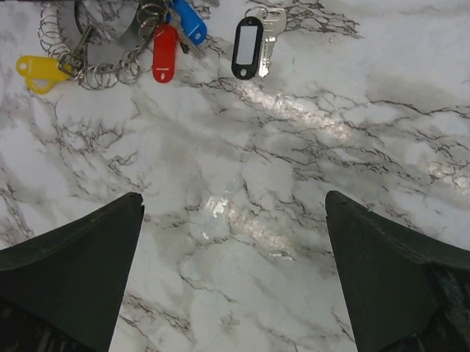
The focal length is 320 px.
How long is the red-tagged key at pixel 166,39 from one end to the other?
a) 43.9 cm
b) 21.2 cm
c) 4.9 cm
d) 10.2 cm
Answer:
c)
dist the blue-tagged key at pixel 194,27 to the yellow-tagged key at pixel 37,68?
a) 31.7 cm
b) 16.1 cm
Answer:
b)
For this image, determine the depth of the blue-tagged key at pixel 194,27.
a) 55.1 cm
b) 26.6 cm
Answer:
b)
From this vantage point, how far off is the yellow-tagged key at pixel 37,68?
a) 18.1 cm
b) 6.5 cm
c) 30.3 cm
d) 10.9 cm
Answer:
c)
